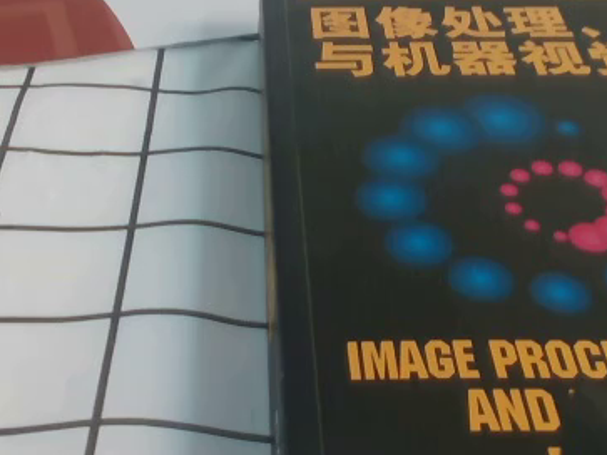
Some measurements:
[request] How far off is the point at (495,333) from whoever took this picture?
[reply] Roughly 24.5 cm
[request] How far off is the point at (400,318) from whoever took this picture?
[reply] Roughly 24.8 cm
[request] How far off is the point at (346,5) from whoever took this picture?
[reply] Roughly 35.9 cm
[request] How far off is the point at (355,425) from whoever took this picture?
[reply] Roughly 22.4 cm
